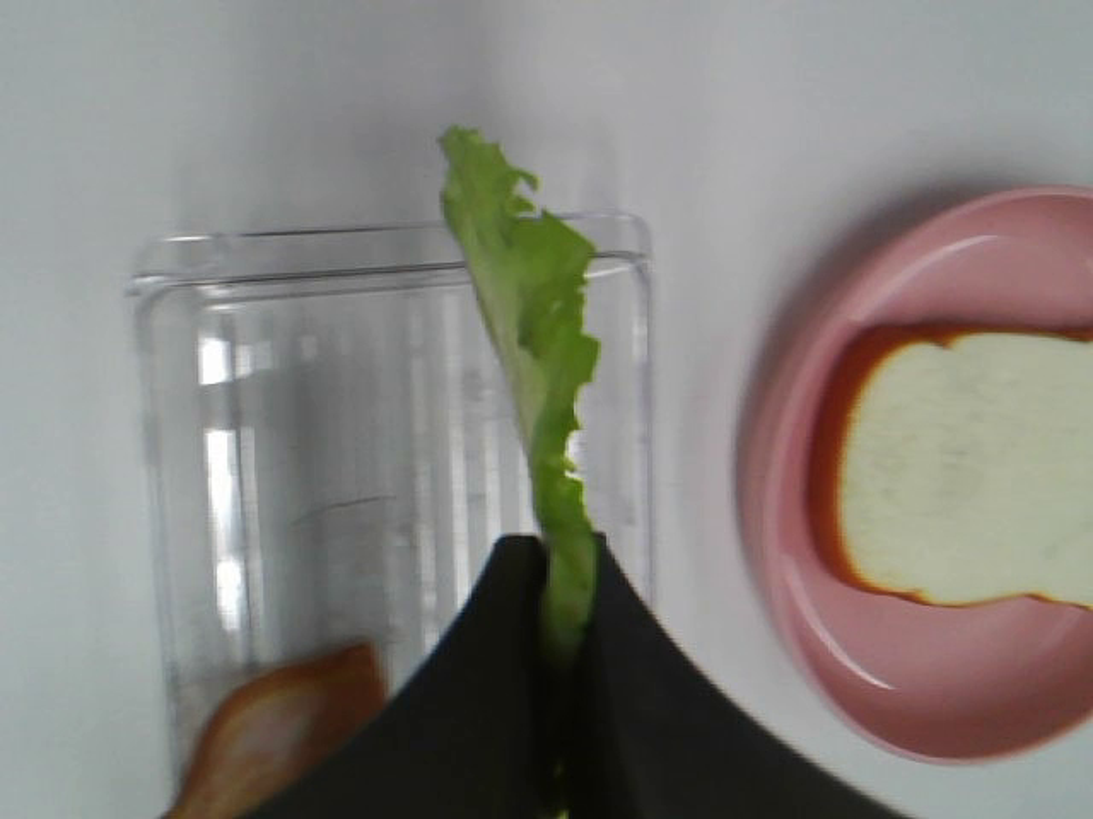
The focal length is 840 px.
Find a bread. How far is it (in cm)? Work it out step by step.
Location: (950, 476)
Opposite edges: (950, 328), (950, 604)
Size in pixels = 604 - 328 = 276 px
True size ≈ 9.9 cm
Depth = focal length × true size / size in pixels = 840 × 9.9 / 276 = 30.1 cm
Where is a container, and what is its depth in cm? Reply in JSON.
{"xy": [339, 478], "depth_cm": 26.5}
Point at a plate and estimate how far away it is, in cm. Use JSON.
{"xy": [984, 681], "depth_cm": 33.4}
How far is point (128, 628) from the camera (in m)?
0.253
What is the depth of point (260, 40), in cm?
24.7
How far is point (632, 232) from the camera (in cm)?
28.4
